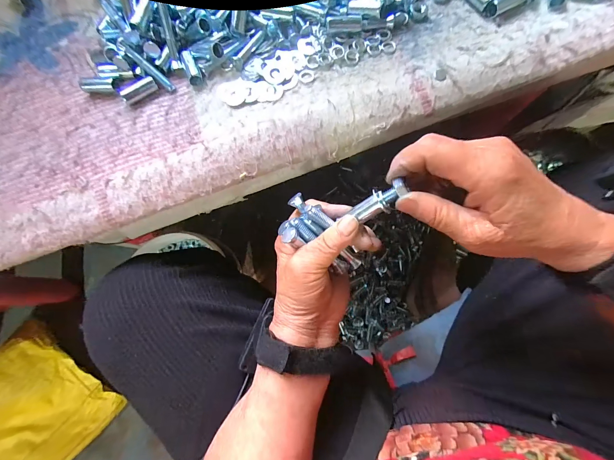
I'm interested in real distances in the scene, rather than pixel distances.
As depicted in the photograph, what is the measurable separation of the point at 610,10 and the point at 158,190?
1.469ft

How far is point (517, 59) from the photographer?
0.845 ft

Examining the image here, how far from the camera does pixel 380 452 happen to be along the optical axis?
0.795 feet

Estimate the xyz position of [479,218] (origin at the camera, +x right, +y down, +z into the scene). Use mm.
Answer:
(107, -7, 173)

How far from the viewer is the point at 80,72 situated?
0.276 metres

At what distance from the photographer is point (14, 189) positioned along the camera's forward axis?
0.247m

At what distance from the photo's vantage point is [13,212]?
0.791 ft

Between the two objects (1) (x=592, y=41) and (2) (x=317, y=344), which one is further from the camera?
(1) (x=592, y=41)

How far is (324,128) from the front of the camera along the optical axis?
0.831 ft

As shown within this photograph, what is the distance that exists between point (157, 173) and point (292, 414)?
229 millimetres

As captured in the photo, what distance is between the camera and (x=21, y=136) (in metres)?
0.259

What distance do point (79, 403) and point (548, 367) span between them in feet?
2.925

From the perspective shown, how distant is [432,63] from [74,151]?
13.43 inches

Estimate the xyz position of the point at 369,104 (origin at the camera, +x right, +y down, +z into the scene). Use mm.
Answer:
(58, -115, 255)

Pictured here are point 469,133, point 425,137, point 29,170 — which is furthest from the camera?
point 469,133

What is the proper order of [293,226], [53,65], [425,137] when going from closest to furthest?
[425,137] → [293,226] → [53,65]

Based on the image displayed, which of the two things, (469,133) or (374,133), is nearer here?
(374,133)

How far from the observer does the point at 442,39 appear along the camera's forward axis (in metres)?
0.271

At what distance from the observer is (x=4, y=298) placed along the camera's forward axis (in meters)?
0.591

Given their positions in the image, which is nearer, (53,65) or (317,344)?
(317,344)

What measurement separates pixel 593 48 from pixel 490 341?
1.016 ft

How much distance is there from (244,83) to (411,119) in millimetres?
163

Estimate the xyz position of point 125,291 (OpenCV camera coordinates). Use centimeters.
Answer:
(-19.2, 6.6, 29.4)
